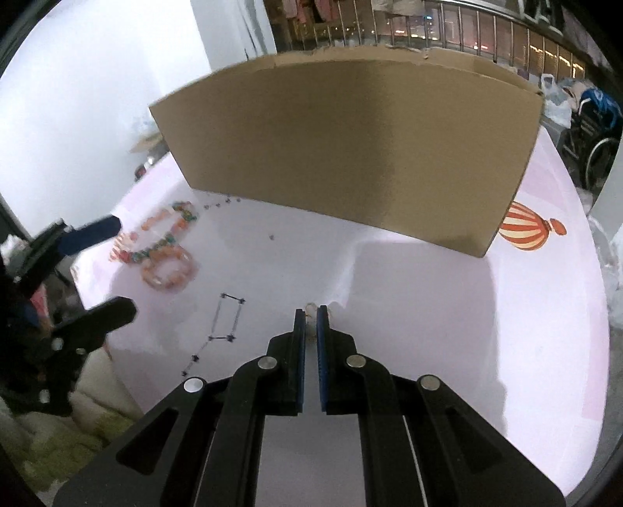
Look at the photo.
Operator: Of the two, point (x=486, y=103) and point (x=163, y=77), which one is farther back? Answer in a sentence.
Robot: Comparing point (x=163, y=77) and point (x=486, y=103), the more distant object is point (x=163, y=77).
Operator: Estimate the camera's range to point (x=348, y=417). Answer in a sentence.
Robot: In camera coordinates, point (x=348, y=417) has a depth of 9.9 centimetres.
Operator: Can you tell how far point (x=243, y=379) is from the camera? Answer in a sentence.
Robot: The camera is separated from point (x=243, y=379) by 6.8 centimetres.
